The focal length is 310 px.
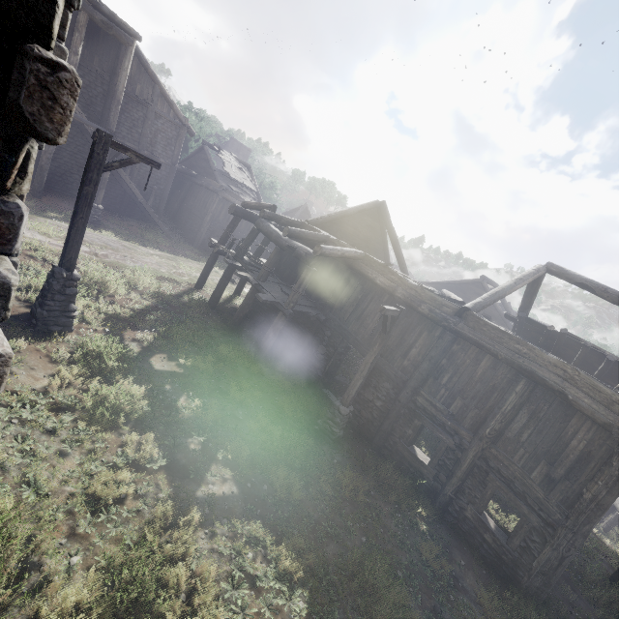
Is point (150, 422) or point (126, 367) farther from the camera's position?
point (126, 367)

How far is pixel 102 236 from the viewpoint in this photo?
54.1ft

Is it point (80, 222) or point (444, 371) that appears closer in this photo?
point (80, 222)

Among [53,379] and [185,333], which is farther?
[185,333]

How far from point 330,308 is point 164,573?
10.1 meters

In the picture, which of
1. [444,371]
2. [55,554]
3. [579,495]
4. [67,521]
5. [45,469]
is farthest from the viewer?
[444,371]

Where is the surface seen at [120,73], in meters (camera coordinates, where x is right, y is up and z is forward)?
(-10.85, 13.52, 17.77)

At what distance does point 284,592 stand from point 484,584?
17.6ft

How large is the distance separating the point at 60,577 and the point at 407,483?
793cm

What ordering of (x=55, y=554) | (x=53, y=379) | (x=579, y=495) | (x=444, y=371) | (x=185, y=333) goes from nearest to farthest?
(x=55, y=554)
(x=53, y=379)
(x=579, y=495)
(x=444, y=371)
(x=185, y=333)

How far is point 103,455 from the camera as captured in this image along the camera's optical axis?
19.7 ft

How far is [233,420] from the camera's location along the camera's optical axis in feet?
28.6

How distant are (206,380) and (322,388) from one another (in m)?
5.02

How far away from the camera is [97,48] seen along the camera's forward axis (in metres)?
18.1

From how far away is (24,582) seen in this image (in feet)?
12.5

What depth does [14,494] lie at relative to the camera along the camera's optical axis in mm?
4566

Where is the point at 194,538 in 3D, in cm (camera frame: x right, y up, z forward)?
(-198, -396, 536)

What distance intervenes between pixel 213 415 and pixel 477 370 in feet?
25.3

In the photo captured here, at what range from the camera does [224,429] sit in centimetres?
821

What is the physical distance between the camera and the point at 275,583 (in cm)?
534

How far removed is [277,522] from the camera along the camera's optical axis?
6.32m

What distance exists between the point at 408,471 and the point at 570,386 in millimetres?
5149

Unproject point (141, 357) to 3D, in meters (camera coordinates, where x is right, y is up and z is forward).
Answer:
(-5.08, -1.45, 9.37)
